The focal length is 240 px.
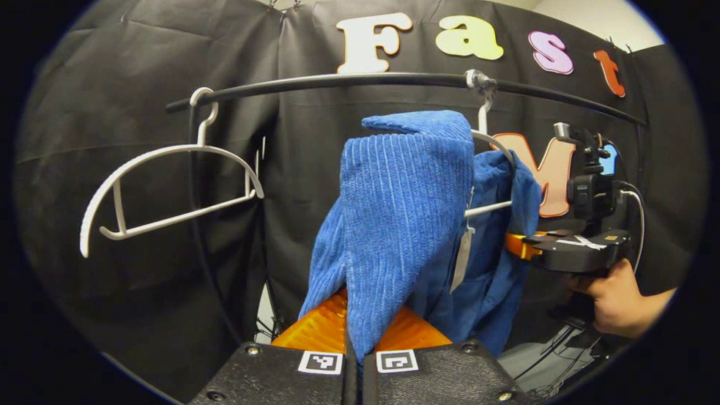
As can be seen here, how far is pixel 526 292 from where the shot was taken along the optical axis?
62.8 cm

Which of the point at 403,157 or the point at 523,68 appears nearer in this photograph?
the point at 403,157

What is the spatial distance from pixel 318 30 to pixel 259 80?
363mm

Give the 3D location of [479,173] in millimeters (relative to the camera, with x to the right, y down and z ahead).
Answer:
(159, -41, 282)

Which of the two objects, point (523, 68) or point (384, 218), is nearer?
point (384, 218)

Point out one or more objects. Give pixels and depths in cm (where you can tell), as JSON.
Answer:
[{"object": "black horizontal rail", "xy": [345, 83], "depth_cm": 23.2}, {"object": "blue ribbed corduroy garment", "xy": [403, 223], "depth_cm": 10.4}, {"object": "white plastic hanger", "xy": [493, 208]}]

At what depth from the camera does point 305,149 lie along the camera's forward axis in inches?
28.88

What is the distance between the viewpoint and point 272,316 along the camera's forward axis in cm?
92.5

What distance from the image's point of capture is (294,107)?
0.730 meters

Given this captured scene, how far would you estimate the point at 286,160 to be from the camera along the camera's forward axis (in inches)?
29.50

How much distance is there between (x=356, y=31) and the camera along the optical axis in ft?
2.159

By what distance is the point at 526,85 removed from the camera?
0.709 ft

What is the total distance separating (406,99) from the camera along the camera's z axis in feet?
2.112

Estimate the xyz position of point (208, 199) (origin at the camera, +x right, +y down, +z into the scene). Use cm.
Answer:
(-40.0, 0.0, 52.7)

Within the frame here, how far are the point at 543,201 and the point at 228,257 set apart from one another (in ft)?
3.198

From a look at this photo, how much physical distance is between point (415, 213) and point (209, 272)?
0.307 metres

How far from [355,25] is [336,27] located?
0.266ft
